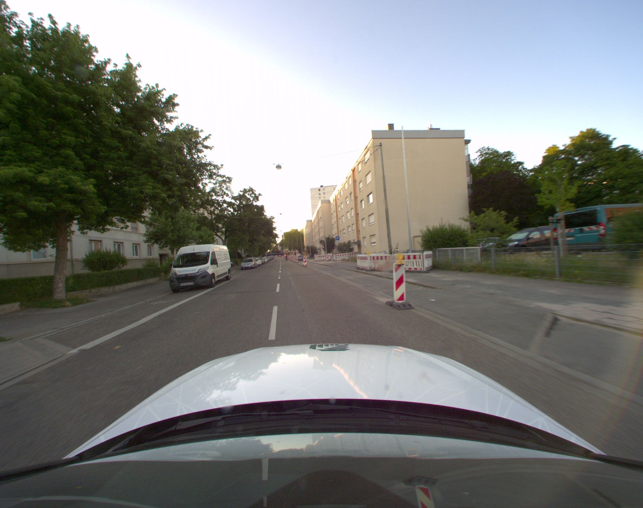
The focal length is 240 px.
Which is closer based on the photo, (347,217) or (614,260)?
(614,260)

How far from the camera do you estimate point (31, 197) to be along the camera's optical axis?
7.55m

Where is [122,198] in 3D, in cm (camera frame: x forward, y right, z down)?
(1049, -887, -232)

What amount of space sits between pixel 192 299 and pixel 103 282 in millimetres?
8381

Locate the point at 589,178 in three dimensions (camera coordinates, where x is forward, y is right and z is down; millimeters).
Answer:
(30266, 33153, -9153)

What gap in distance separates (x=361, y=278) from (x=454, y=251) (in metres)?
7.27

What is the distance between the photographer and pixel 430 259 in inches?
569

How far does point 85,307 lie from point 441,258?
1883 centimetres

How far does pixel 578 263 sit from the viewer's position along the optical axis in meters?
8.37

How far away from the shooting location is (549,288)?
23.1 feet

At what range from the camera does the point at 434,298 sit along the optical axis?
23.2 feet

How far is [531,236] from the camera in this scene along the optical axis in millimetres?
15126

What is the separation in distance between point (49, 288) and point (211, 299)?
761cm

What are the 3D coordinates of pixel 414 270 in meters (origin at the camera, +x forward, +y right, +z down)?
(13.94, 5.15, 1.04)

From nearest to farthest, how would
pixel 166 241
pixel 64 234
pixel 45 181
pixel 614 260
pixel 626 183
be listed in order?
pixel 45 181
pixel 614 260
pixel 64 234
pixel 166 241
pixel 626 183

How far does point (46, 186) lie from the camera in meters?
8.24

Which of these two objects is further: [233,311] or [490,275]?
[490,275]

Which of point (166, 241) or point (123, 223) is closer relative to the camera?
point (123, 223)

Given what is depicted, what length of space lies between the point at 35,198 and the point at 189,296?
5627 mm

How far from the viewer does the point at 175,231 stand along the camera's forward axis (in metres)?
20.3

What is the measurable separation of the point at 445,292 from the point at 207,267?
11228 millimetres

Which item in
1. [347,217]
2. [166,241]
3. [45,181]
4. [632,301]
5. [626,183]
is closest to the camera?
[632,301]

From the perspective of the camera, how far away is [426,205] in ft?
97.5
